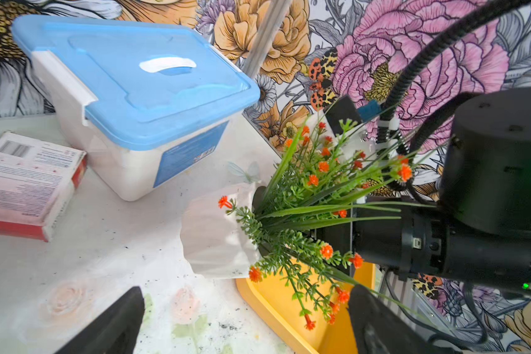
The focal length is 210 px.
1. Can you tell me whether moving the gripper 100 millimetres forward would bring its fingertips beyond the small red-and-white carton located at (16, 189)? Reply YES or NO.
NO
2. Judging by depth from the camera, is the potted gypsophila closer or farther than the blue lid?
closer
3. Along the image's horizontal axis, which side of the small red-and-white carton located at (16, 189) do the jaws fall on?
right
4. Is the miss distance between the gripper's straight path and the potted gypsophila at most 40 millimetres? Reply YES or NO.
YES
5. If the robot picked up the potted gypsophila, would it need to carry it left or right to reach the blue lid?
left
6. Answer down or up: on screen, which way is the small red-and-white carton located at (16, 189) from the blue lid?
down
